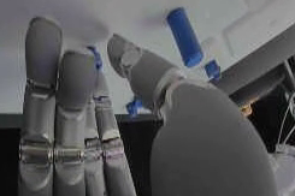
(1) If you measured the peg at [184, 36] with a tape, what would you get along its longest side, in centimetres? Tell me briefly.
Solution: Best guess, 4.2 cm.
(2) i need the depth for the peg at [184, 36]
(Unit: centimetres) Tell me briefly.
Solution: 11.2 cm from the camera.
